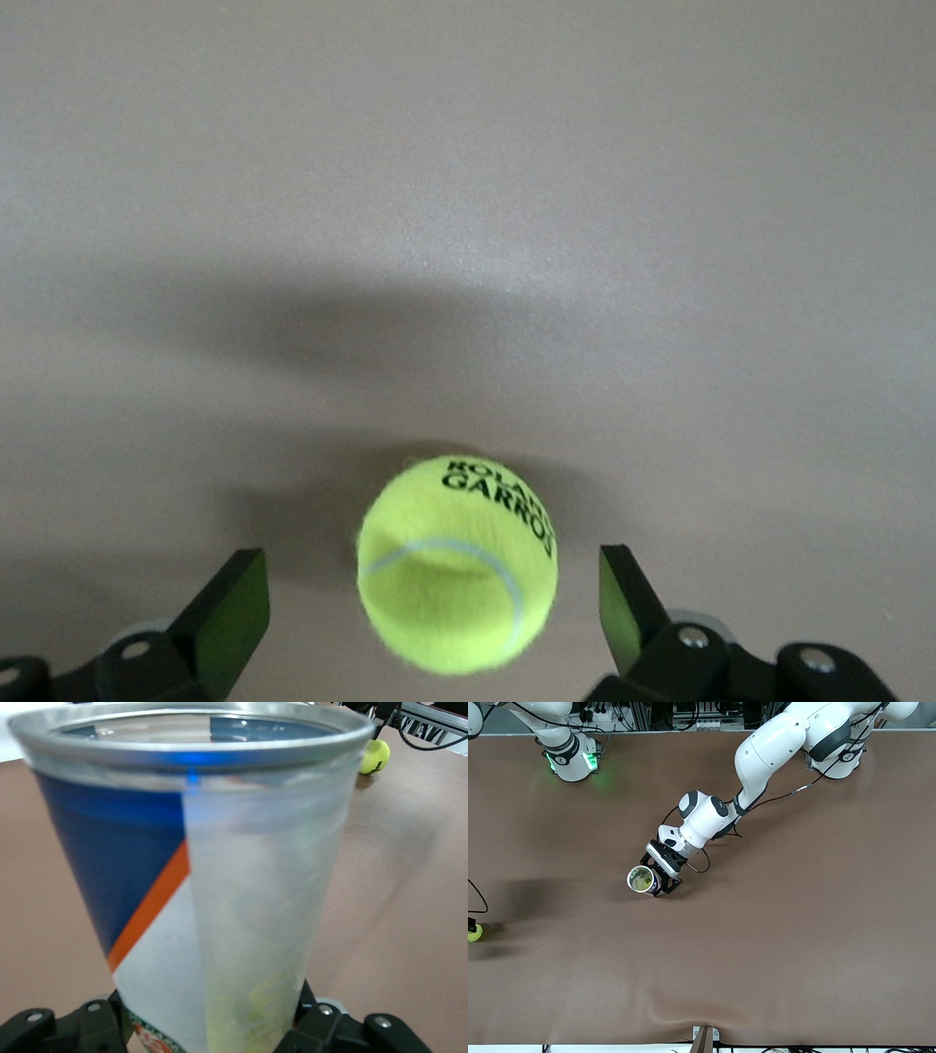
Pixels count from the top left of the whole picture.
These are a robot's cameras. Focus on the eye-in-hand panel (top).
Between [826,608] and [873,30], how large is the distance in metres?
0.23

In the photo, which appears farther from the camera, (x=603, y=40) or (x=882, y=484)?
(x=882, y=484)

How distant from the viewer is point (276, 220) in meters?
0.21

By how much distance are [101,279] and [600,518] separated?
211 millimetres

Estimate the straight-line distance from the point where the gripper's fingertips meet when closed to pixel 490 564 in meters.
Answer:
0.02

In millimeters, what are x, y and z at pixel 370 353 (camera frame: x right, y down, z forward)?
(-38, 1, 215)

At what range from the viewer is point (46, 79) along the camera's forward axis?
0.658ft

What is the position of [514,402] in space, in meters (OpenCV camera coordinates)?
(0.016, 0.019, 0.219)

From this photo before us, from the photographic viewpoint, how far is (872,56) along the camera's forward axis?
0.21 metres

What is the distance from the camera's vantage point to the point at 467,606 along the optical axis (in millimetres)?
164

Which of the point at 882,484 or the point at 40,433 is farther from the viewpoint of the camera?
the point at 882,484

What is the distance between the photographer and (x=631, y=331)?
220mm

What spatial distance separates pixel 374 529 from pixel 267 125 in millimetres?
149

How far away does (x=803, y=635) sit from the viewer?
234mm

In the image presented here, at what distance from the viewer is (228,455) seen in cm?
21.5

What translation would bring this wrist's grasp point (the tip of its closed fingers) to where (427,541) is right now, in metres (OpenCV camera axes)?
(-0.002, -0.004, 0.004)

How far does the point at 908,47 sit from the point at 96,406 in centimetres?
33.8

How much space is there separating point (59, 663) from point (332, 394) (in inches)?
5.90

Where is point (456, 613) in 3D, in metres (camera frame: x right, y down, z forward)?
(-0.004, 0.076, 0.164)

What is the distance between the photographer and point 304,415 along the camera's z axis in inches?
8.49

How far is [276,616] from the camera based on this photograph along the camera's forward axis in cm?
22.2

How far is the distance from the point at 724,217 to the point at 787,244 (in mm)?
28

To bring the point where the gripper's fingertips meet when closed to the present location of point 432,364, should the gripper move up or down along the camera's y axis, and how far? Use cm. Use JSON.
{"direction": "up", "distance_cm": 5.5}

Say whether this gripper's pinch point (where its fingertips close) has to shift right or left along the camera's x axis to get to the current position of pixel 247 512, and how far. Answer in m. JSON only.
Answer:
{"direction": "left", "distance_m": 0.076}
